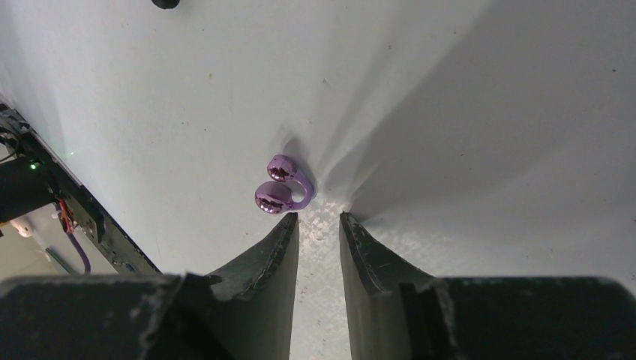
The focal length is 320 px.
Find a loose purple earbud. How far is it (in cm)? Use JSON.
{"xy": [281, 190], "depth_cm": 15.5}
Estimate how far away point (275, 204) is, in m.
0.152
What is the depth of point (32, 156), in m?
0.375
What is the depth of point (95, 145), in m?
0.286
